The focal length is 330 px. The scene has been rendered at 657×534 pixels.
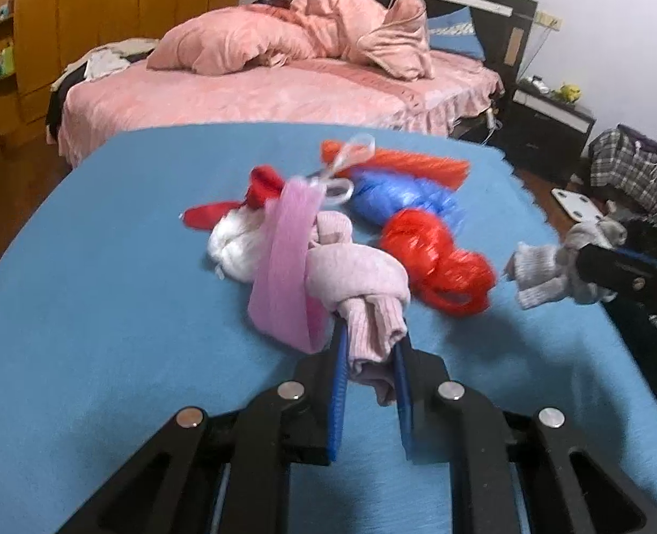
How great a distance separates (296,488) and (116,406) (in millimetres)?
106

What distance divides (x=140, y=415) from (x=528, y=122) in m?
1.94

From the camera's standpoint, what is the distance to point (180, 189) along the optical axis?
29.3cm

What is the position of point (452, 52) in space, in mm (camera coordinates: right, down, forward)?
(677, -1228, 1504)

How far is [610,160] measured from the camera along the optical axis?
1272mm

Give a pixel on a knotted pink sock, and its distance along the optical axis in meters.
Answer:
(362, 284), 0.119 meters

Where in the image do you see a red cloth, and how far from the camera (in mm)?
(260, 187), 183 mm

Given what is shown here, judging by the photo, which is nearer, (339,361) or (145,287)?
(339,361)

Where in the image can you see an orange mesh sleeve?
(411, 163)

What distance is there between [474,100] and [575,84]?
0.93 m

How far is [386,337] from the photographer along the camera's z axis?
10.3cm

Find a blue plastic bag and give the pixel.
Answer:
(405, 198)

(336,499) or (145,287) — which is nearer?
(336,499)

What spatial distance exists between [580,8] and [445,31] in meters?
0.93

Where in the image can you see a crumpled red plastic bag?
[437,262]

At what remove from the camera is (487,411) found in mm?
64

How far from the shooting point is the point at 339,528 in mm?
114

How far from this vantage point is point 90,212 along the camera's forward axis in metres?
0.26

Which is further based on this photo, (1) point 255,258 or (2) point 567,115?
(2) point 567,115

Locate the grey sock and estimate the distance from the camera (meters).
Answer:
(552, 268), 0.144 meters

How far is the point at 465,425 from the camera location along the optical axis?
0.200 ft

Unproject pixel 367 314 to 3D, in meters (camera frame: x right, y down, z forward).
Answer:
(0.013, 0.017, 0.113)

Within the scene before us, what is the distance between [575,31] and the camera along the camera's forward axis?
1173mm
